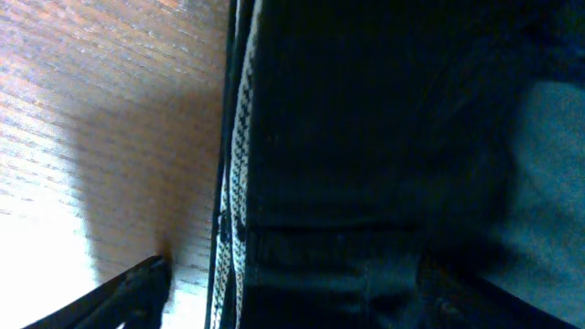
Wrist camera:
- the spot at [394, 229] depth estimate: 10.0 centimeters.
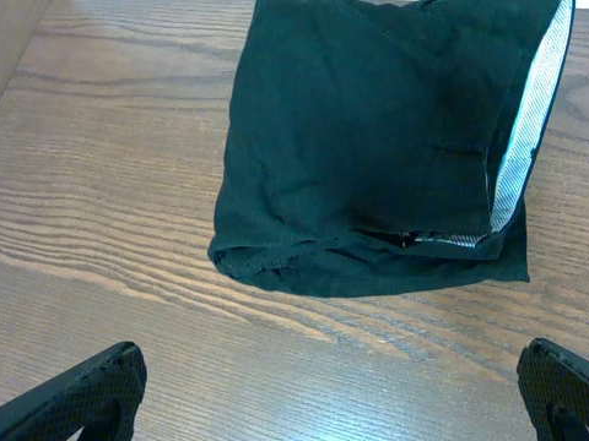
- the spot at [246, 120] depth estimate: 34.2 centimeters.
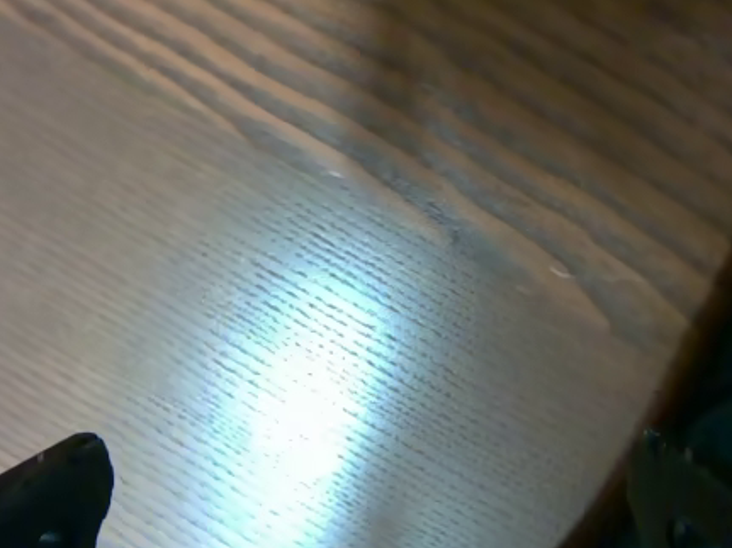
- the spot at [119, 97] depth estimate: 18.5 centimeters.
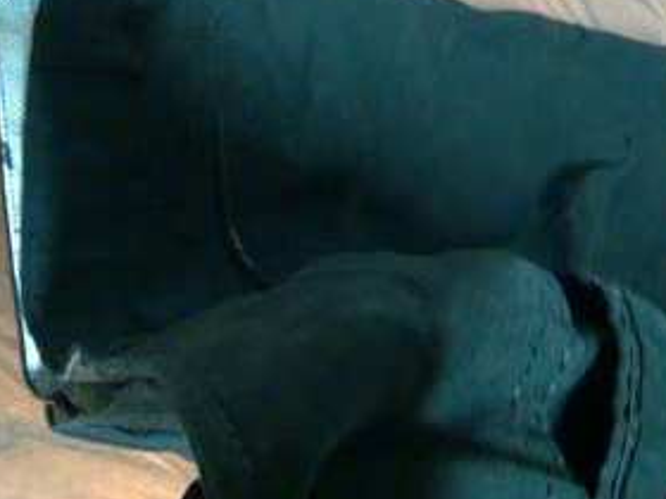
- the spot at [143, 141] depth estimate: 33.1 centimeters.
